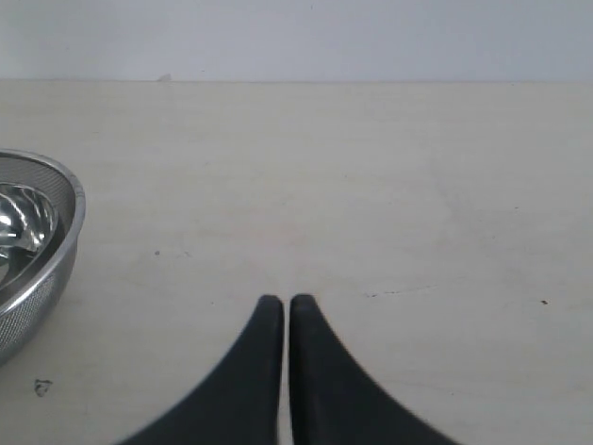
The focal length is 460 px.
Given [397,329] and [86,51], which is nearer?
[397,329]

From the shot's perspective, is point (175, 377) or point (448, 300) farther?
point (448, 300)

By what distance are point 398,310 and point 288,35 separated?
436 mm

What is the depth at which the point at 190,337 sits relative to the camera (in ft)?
1.044

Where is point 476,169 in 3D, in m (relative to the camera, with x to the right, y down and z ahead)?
(0.185, -0.055, 0.478)

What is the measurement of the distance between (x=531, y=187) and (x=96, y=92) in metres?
0.560

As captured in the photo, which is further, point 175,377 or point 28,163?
point 28,163

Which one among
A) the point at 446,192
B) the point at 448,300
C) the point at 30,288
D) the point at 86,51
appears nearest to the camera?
the point at 30,288

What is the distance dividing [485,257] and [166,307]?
25.0 cm

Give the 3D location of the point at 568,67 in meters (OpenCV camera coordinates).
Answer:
(0.367, -0.210, 0.628)

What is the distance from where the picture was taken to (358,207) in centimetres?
42.9

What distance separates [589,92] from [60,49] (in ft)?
2.389

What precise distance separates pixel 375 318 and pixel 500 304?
9.0 centimetres

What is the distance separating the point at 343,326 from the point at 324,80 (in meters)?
0.434

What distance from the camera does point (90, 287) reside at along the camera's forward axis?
0.357 meters

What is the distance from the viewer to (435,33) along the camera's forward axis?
60.9 cm

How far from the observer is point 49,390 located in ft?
0.951

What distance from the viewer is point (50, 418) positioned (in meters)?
0.276

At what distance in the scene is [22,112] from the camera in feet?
1.964

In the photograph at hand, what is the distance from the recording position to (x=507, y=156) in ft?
1.631

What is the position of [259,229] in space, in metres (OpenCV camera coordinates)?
(-0.032, 0.006, 0.406)

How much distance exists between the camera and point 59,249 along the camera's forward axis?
0.892 ft

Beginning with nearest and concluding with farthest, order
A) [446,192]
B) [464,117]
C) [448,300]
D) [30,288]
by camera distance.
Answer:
1. [30,288]
2. [448,300]
3. [446,192]
4. [464,117]
